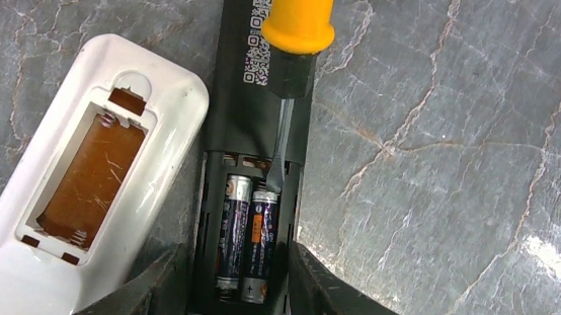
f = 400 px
Which side of centre would the white remote located at (x=75, y=193) appear on in a copy of this photo wrongly mirrored left-to-right twice, right or left?
left
If the arm carries something sideways from the black remote located at (x=252, y=72) to the white remote located at (x=75, y=193), which direction does it move across the picture, left or right?
left
If the items were listed from top to bottom as they appear in the image, would the black remote located at (x=252, y=72) come after the white remote located at (x=75, y=193)?
no
Trimming the image upward from its lower edge, which of the white remote located at (x=75, y=193) or the black remote located at (x=252, y=72) is the first to be trimmed off?
the white remote
